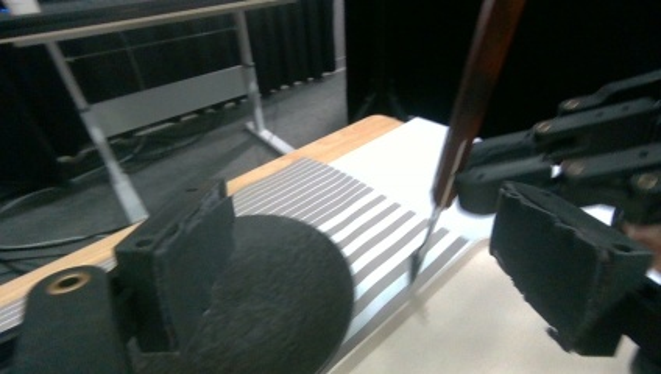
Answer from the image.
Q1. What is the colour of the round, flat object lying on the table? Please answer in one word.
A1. Black

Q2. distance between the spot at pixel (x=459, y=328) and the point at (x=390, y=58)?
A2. roughly 53.9 in

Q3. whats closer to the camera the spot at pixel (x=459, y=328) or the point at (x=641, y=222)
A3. the point at (x=641, y=222)

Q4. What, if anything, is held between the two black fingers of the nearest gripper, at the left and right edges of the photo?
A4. Nothing is held between the two black fingers of the nearest gripper.

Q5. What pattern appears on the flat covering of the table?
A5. The covering has a pattern of parallel grey and white stripes.

